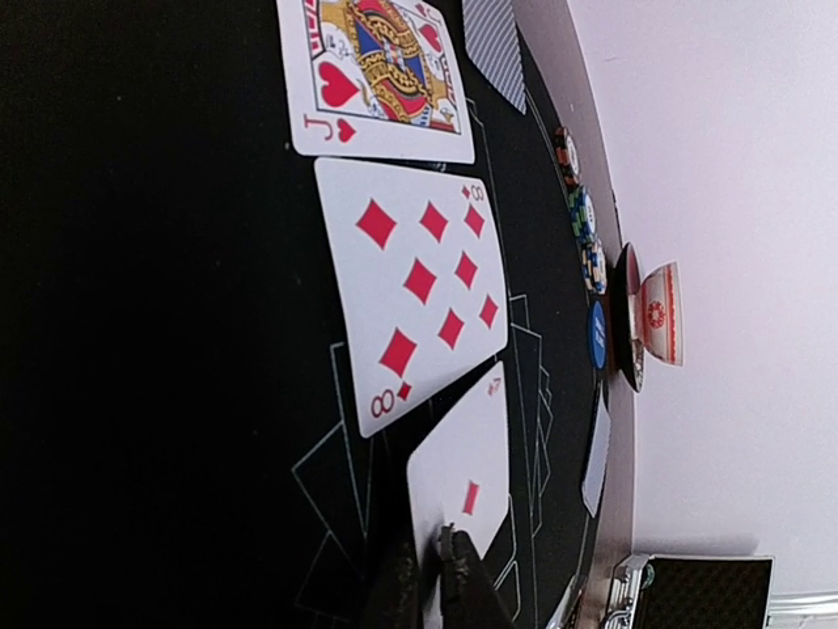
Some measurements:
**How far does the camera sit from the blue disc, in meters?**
Approximately 0.306 m.

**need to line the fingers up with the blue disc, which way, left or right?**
Right.

